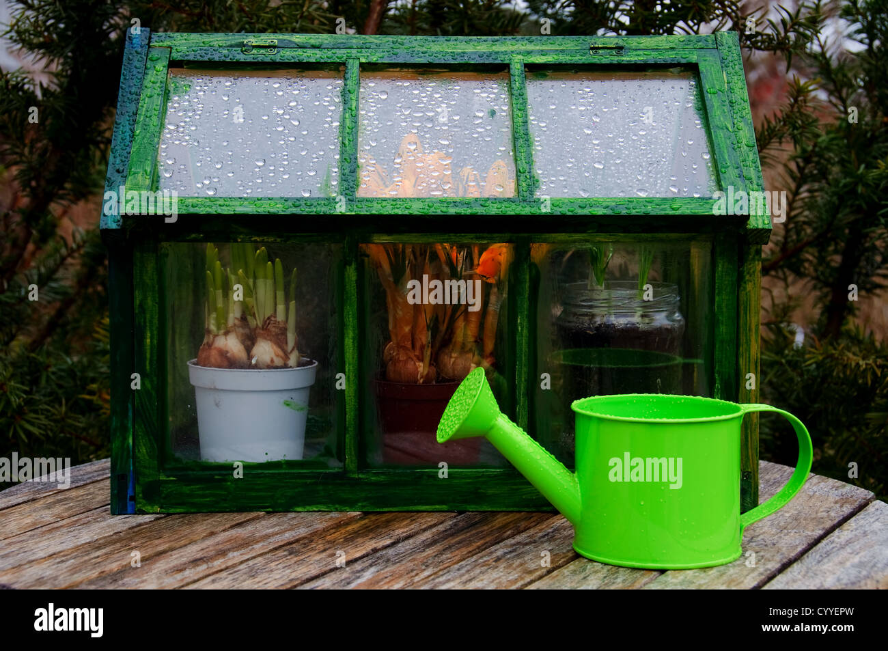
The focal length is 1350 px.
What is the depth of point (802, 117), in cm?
148.0
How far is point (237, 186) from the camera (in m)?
1.081
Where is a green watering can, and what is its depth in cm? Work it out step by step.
Pixel: (638, 472)
Endpoints: (438, 426), (784, 503)
Size in pixels = sqrt((784 - 438)^2 + (503 - 426)^2) = 354 px
Actual size: about 25.9 cm
Depth = focal length * actual size / size in pixels = 1350 * 25.9 / 354 = 98.8 cm
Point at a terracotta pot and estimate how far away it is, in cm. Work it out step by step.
Pixel: (418, 425)
Endpoints: (373, 381), (464, 464)
Size in pixels = sqrt((464 - 373)^2 + (464 - 381)^2) = 123 px
Actual size: about 10.3 cm
Depth = focal length * actual size / size in pixels = 1350 * 10.3 / 123 = 113.0 cm
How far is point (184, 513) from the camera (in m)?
1.101
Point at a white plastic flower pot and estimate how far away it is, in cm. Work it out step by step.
Pixel: (251, 411)
Endpoints: (197, 413), (307, 410)
Size in pixels = sqrt((307 - 197)^2 + (413 - 410)^2) = 110 px
Actual size: about 9.1 cm
Depth = focal length * actual size / size in pixels = 1350 * 9.1 / 110 = 111.7 cm
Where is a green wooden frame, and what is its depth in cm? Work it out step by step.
Pixel: (390, 220)
Endpoints: (113, 332), (757, 162)
Size in pixels = sqrt((757 - 113)^2 + (332 - 162)^2) = 666 px
Actual size: about 54.4 cm
Depth = focal length * actual size / size in pixels = 1350 * 54.4 / 666 = 110.3 cm
